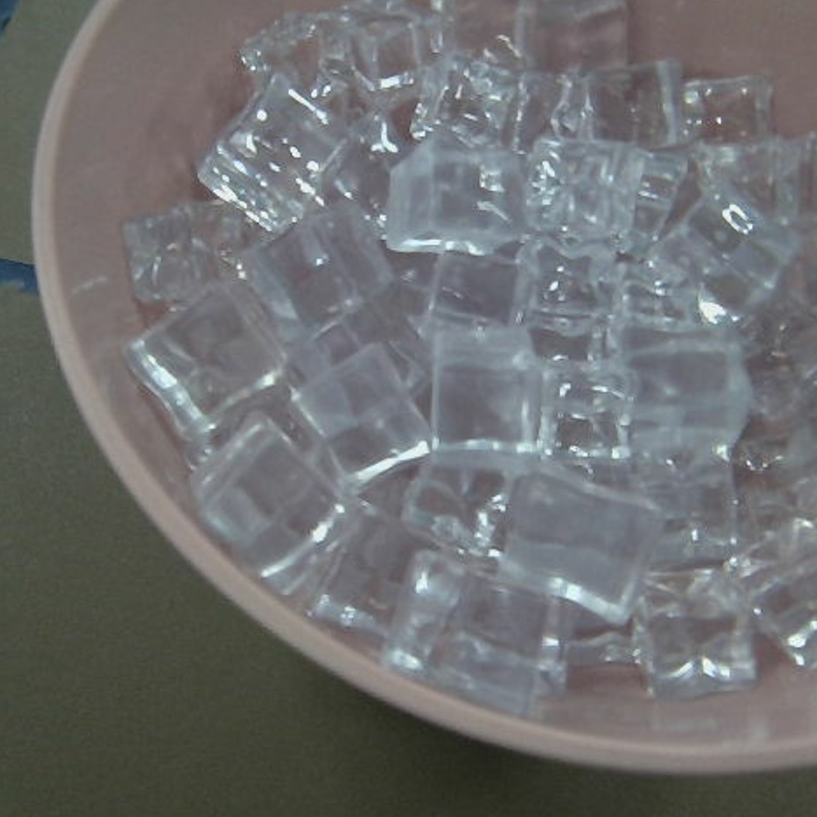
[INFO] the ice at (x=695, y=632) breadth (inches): 0.9
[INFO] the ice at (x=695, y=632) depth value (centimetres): 15.0
